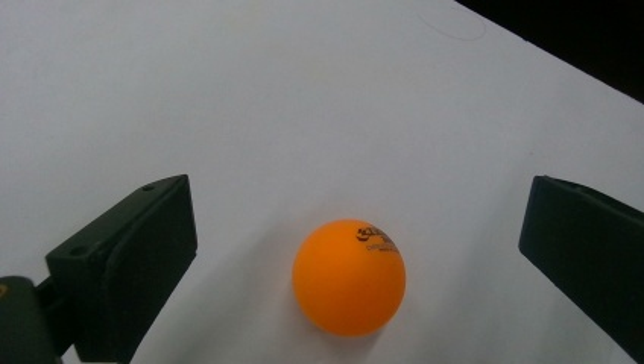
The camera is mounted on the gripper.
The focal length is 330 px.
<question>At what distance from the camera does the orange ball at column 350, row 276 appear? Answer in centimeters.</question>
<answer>Its depth is about 10.4 centimeters.</answer>
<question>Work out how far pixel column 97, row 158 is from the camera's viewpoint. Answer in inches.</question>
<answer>The depth is 5.7 inches.</answer>
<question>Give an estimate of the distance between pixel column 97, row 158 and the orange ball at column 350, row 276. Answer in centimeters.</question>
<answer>Around 12.2 centimeters.</answer>
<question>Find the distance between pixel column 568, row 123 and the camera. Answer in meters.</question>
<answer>Its depth is about 0.206 meters.</answer>
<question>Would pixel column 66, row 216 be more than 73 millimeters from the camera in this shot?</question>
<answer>Yes</answer>
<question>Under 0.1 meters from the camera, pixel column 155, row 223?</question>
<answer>Yes</answer>
